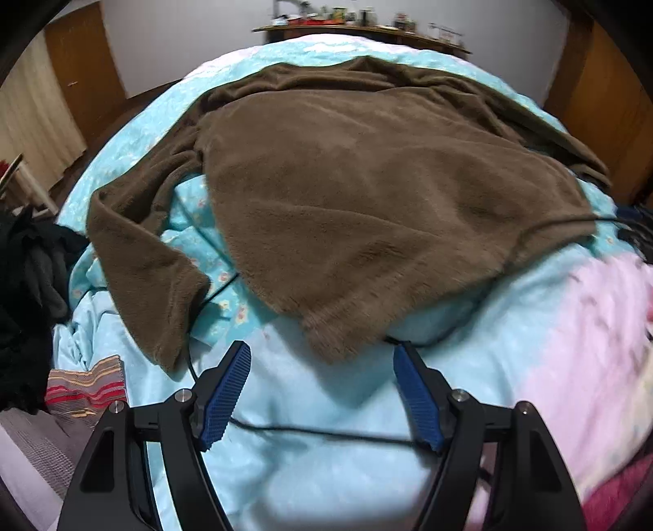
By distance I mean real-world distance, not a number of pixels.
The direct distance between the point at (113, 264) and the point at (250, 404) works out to 198mm.
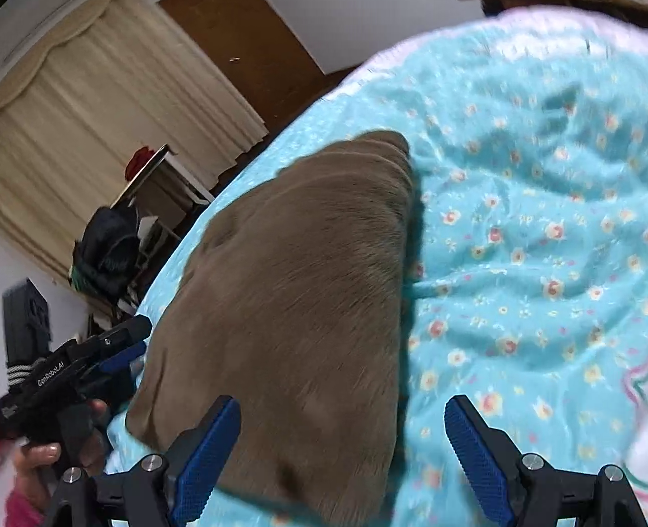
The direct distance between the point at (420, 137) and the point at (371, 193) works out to 121mm.
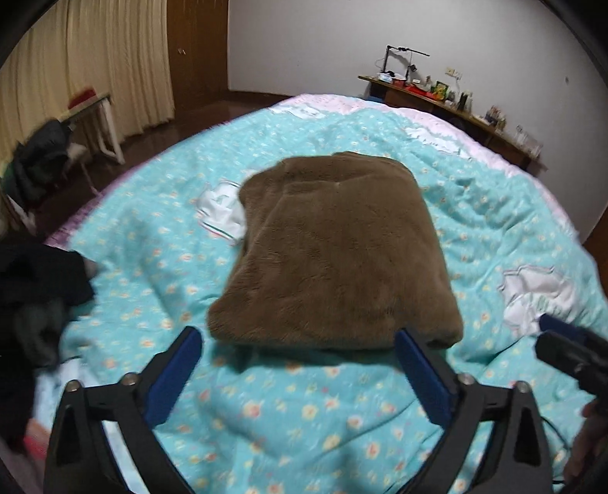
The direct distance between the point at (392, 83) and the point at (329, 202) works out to 2223mm.
